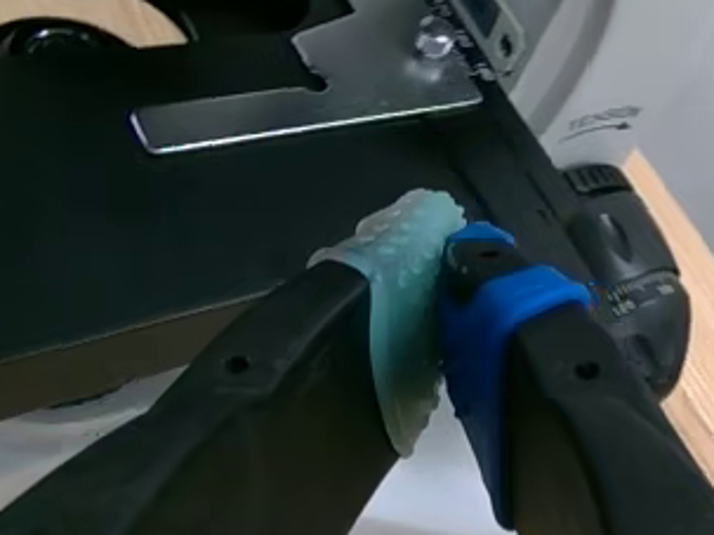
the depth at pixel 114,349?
5.7 inches
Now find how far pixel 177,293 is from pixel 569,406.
3.1 inches
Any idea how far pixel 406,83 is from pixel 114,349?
3.1 inches
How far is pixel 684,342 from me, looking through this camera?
9.4 inches
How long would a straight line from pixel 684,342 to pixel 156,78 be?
5.9 inches
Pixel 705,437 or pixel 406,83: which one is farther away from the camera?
Pixel 705,437
